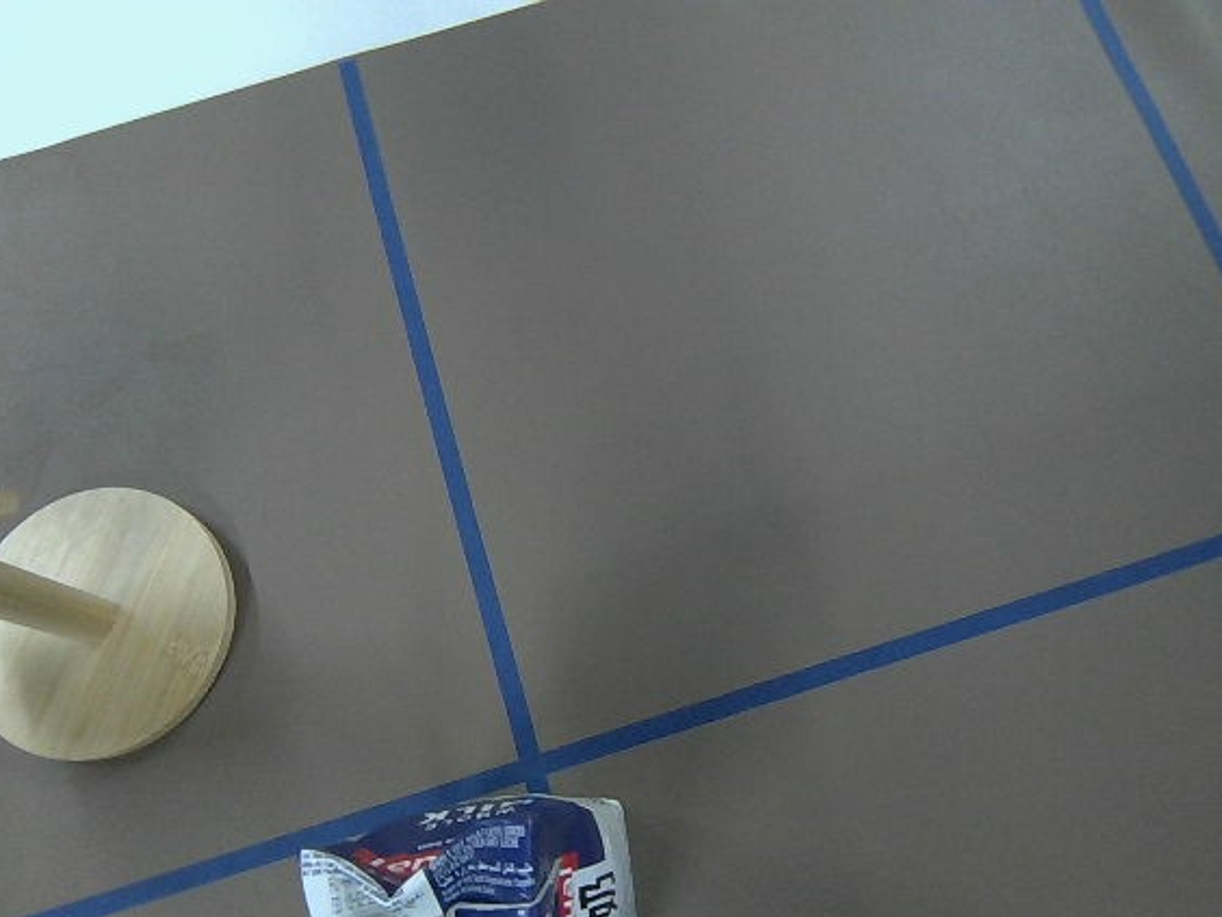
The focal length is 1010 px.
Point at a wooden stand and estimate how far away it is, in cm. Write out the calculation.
Location: (98, 627)
Opposite edges: (72, 494), (123, 753)
Size in the image = sqrt((123 - 72)^2 + (753 - 494)^2) = 264 px
Real size ≈ 12.9 cm
Depth = focal length * real size / size in the image = 1010 * 12.9 / 264 = 49.4 cm
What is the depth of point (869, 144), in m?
0.532
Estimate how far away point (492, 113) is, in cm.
54.7
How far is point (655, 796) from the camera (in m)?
0.450
